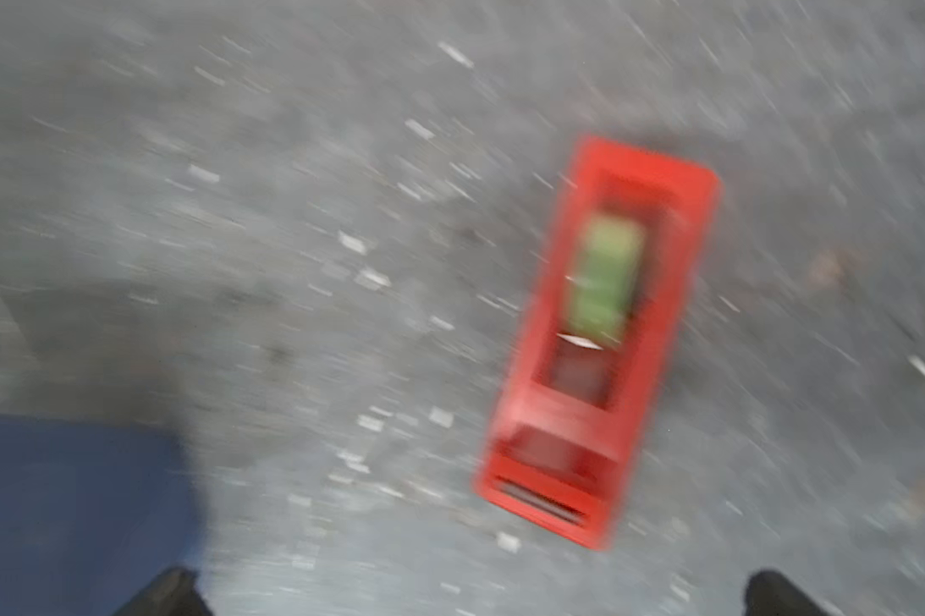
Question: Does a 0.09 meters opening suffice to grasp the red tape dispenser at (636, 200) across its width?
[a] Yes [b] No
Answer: a

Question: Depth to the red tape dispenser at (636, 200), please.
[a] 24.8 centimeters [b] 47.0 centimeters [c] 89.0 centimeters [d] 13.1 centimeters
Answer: a

